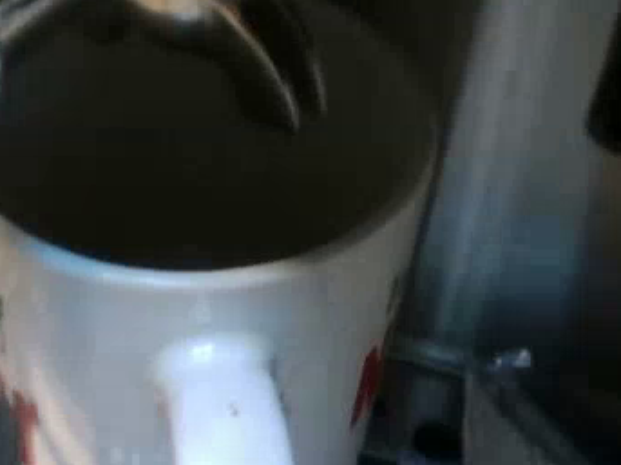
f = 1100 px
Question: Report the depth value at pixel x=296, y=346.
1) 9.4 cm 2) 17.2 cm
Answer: 2

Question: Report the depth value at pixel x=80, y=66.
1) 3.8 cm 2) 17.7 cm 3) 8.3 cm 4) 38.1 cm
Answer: 2

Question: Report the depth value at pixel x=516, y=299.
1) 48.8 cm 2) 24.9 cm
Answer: 2

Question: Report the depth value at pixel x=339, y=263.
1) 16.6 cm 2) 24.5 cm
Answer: 1

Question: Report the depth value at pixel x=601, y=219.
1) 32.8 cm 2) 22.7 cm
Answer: 2

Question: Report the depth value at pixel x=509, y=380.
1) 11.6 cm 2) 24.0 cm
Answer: 1

